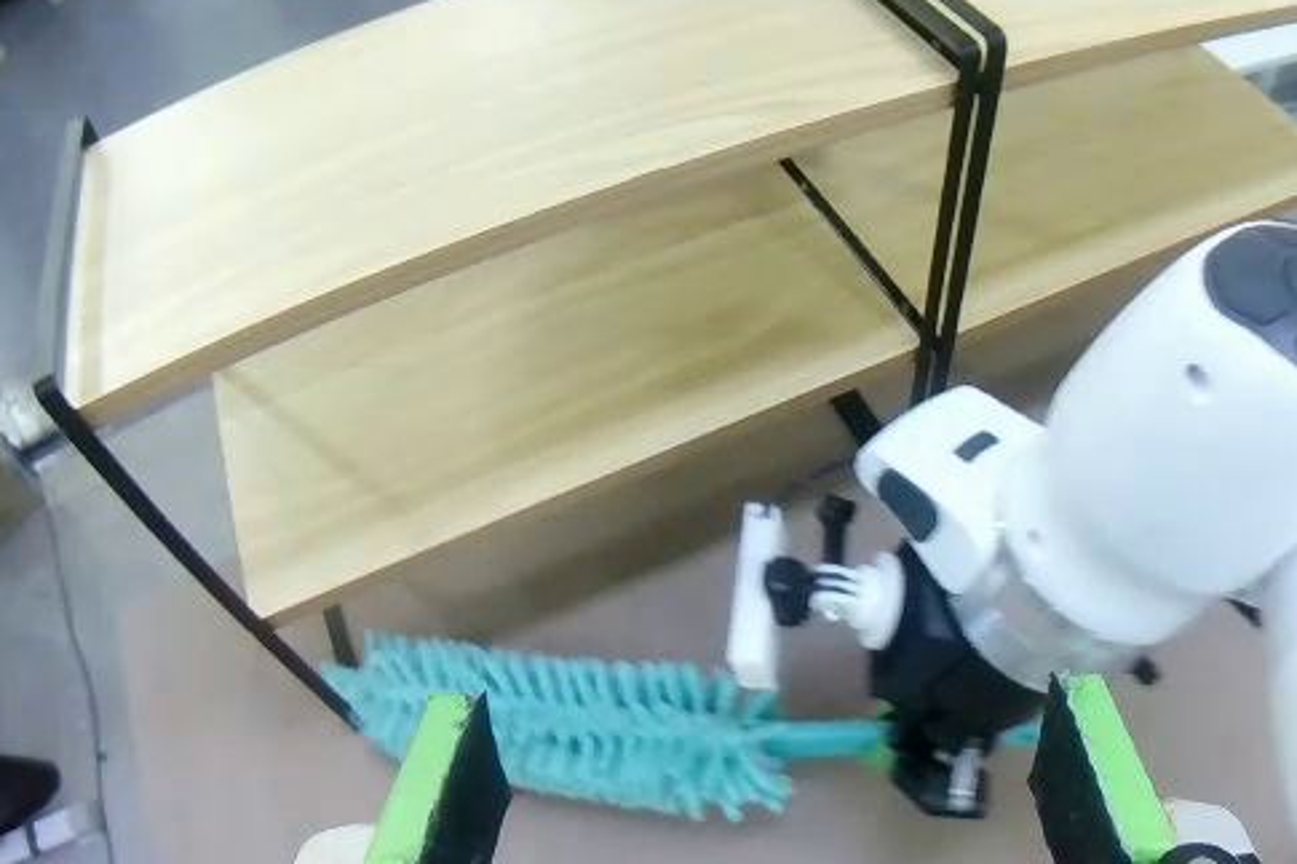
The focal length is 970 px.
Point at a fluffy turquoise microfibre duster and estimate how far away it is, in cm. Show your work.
Pixel: (637, 736)
Edge pixels: (589, 797), (611, 662)
Span in the image = √((611 - 589)² + (797 - 662)²) = 137 px
True span ≈ 7.7 cm
Distance from the camera = focal length · true span / span in the image = 970 · 7.7 / 137 = 54.5 cm
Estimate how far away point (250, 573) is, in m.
0.476
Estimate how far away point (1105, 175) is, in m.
0.626
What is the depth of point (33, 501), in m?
1.646
